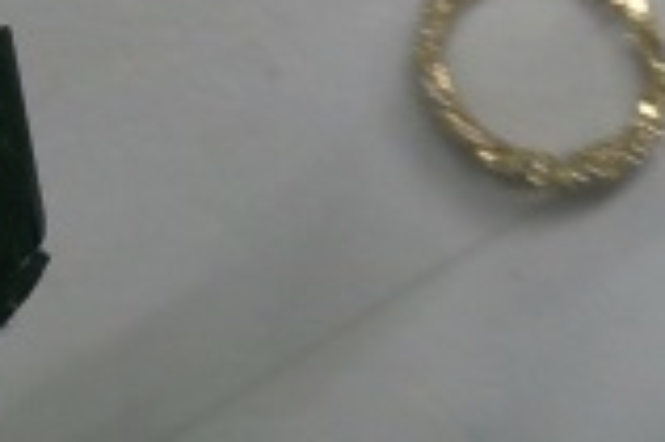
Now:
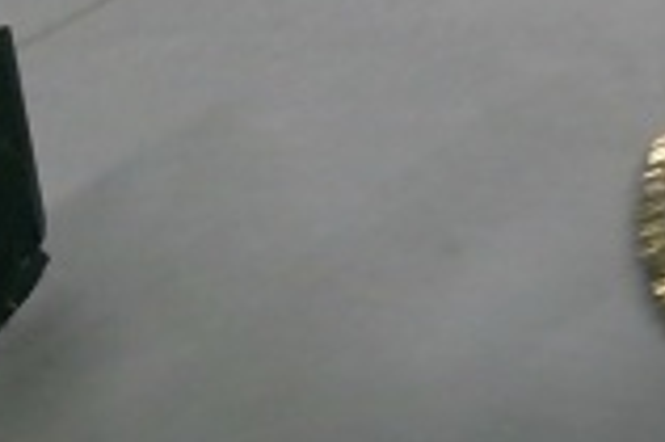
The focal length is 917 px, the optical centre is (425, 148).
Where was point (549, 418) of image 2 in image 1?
[343, 195]
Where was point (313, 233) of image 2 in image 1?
[168, 59]
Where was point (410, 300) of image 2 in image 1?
[240, 108]
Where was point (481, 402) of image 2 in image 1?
[291, 181]
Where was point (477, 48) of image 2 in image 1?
out of view
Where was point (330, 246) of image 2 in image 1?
[180, 68]
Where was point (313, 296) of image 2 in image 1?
[165, 103]
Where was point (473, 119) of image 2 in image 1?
out of view
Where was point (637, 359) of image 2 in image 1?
[413, 155]
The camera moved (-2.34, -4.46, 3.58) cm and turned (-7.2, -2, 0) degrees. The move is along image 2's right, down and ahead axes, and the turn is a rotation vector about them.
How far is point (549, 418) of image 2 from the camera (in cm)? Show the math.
Same point in image 1: (343, 195)
Lens distortion: small
Corrected for the turn = (343, 195) rotated by (7.2, 2, 0) degrees = (375, 80)
Parallax in y = 80 - 418 = -338 px
Pixels from centre = 80 - 148 = -68 px
Depth = (focal length · move down - pixels from centre · move ahead) / parallax = (917 · (-4.46) - (-68) · 3.58) / (-338) = (-4089.82 - (-243.44)) / (-338) = -3846.38 / (-338) = 11.4 cm
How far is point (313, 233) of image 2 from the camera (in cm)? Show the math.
Same point in image 1: (168, 59)
Lens distortion: small
Corrected for the turn = (168, 59) rotated by (7.2, 2, 0) degrees = (197, -58)
Parallax in y = -58 - 233 = -291 px
Pixels from centre = -58 - 148 = -206 px
Depth = (focal length · move down - pixels from centre · move ahead) / parallax = (917 · (-4.46) - (-206) · 3.58) / (-291) = (-4089.82 - (-737.48)) / (-291) = -3352.34 / (-291) = 11.5 cm
